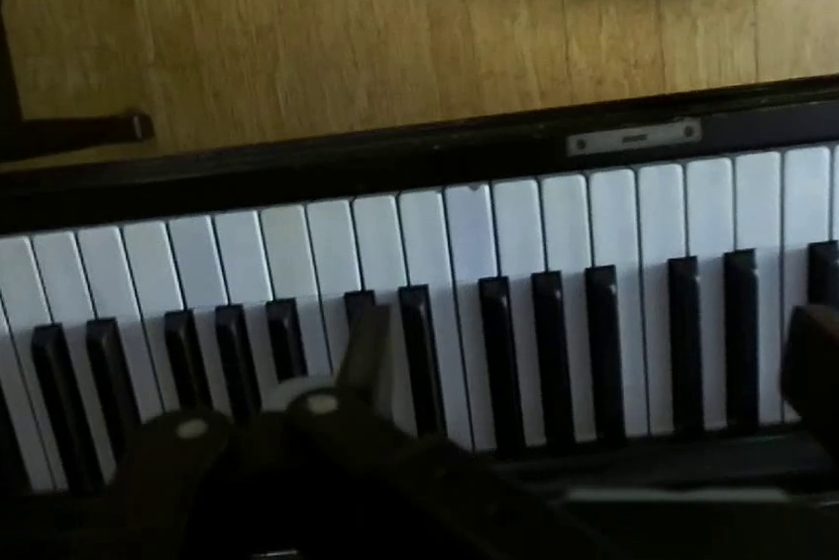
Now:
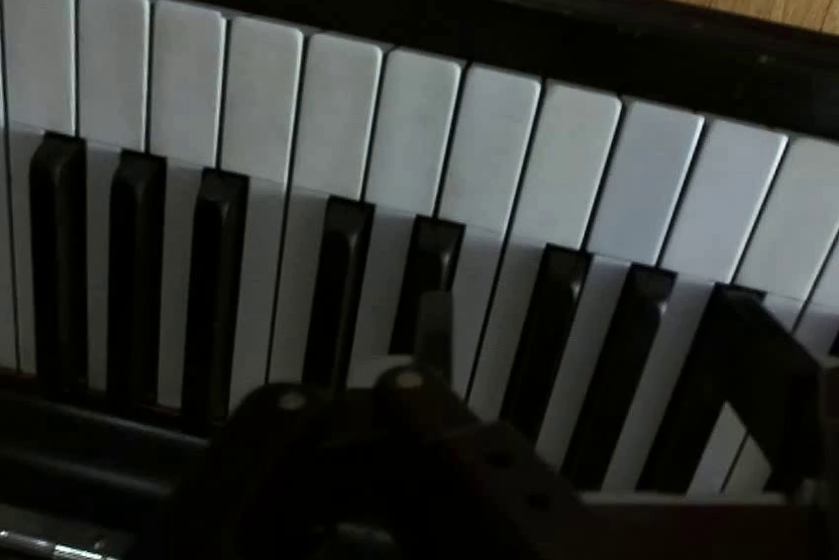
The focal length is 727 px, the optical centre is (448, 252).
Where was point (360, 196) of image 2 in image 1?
[50, 323]
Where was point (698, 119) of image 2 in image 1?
[206, 218]
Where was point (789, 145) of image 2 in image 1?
[259, 215]
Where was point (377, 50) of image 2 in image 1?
[24, 239]
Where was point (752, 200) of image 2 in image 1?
[257, 251]
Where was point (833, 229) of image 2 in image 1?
[307, 251]
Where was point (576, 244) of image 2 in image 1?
[178, 308]
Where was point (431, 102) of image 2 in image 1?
[64, 257]
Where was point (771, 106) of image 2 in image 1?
[259, 196]
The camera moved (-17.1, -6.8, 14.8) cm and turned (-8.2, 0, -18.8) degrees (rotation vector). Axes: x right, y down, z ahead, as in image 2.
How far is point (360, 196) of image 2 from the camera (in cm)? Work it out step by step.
Match in image 1: (50, 323)
Lens distortion: small
With the camera's turn undone = (50, 323) rotated by (8.2, 0, 18.8) degrees = (62, 87)
Parallax in x = 62 − 360 = -298 px
Pixels from centre = 62 − 448 = -386 px
Depth = (focal length × move right − pixels from centre × move ahead) ÷ parallax = (727 × (-17.1) − (-386) × 14.8) ÷ (-298) = (-12431.7 − (-5712.8)) ÷ (-298) = -6718.9 ÷ (-298) = 22.5 cm
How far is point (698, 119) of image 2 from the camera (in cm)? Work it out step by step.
Match in image 1: (206, 218)
Lens distortion: small
With the camera's turn undone = (206, 218) rotated by (8.2, 0, 18.8) degrees = (242, 35)
Parallax in x = 242 − 698 = -456 px
Pixels from centre = 242 − 448 = -206 px
Depth = (focal length × move right − pixels from centre × move ahead) ÷ parallax = (727 × (-17.1) − (-206) × 14.8) ÷ (-456) = (-12431.7 − (-3048.8)) ÷ (-456) = -9382.9 ÷ (-456) = 20.6 cm
